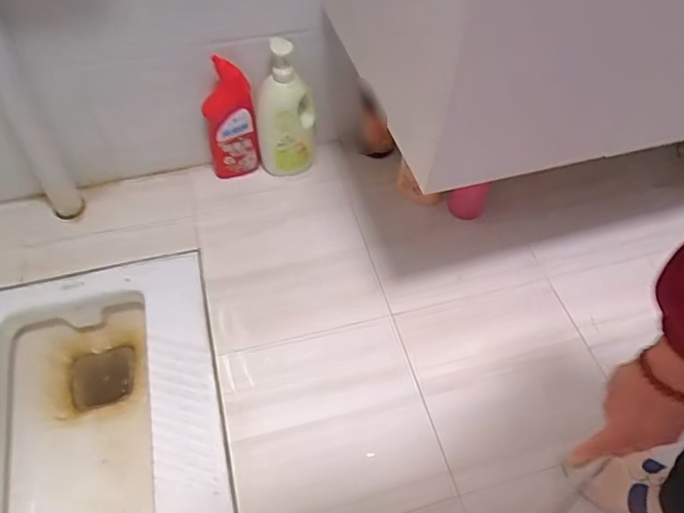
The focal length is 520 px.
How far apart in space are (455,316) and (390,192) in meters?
0.328

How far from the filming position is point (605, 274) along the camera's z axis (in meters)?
0.956

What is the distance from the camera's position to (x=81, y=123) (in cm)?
92.8

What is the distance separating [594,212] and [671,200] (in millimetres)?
167

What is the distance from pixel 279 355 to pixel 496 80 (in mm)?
539

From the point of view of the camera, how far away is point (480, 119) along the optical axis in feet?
1.903

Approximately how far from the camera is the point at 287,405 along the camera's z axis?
2.653 ft

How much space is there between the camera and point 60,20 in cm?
108.8

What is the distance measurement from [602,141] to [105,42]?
3.430 ft

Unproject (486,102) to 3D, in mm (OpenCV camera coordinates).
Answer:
(156, -166, 562)

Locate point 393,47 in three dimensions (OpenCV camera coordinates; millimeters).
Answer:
(71, -288, 722)

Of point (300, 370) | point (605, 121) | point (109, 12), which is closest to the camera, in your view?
point (605, 121)

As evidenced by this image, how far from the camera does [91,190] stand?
1026 millimetres

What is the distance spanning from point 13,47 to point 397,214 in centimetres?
71.1

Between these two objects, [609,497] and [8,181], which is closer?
[609,497]

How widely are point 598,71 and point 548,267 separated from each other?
1.471 feet

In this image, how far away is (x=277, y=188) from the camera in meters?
1.079

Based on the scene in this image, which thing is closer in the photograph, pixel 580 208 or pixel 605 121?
pixel 605 121

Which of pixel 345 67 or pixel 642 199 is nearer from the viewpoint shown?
pixel 345 67

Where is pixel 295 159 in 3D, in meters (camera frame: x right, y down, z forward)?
(-0.095, -0.197, 1.066)

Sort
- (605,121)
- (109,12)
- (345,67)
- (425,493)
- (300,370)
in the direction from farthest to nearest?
1. (109,12)
2. (345,67)
3. (300,370)
4. (425,493)
5. (605,121)

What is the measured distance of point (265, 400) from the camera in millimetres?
814

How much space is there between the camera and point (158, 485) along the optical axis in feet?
2.419
